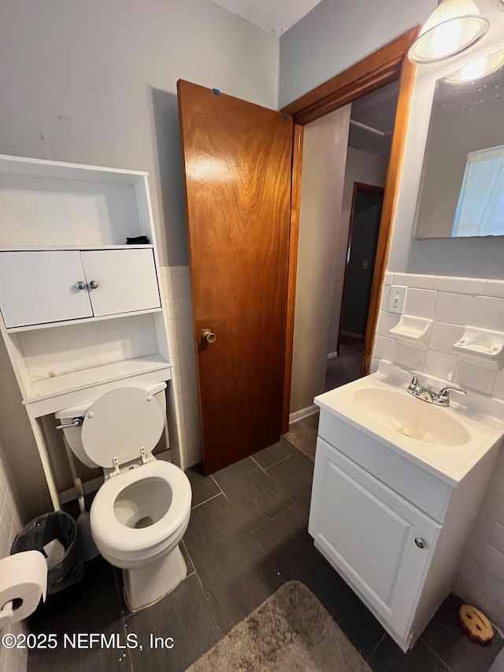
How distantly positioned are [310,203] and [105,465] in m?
1.90

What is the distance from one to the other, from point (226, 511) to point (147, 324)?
1.11 meters

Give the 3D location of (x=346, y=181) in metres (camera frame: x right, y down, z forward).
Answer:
(1.02, -1.66, 2.98)

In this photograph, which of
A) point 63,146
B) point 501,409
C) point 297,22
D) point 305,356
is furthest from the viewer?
point 305,356

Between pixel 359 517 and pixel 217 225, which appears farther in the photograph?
pixel 217 225

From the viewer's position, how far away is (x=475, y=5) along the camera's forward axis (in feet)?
2.52

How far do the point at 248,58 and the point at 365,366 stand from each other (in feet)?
5.52

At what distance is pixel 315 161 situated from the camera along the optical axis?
177 cm

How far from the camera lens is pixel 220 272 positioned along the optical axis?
4.80 feet

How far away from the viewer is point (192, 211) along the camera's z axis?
4.31 feet

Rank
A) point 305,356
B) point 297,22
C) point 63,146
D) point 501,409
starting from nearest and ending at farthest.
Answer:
point 501,409 < point 63,146 < point 297,22 < point 305,356

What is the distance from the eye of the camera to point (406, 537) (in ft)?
2.85

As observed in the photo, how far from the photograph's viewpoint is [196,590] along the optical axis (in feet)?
3.87

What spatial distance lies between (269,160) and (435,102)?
76 centimetres

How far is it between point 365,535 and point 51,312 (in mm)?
1444

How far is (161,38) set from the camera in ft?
3.97

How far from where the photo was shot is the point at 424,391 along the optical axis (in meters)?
1.09

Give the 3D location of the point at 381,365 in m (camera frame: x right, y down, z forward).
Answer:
(0.60, 0.13, 1.28)

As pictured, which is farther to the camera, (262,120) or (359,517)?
(262,120)

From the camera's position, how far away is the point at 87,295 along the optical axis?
1.13 m

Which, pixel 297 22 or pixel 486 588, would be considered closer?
pixel 486 588

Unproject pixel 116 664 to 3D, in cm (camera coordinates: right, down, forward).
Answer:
(-47, 115, 97)

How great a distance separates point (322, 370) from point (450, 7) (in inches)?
78.0
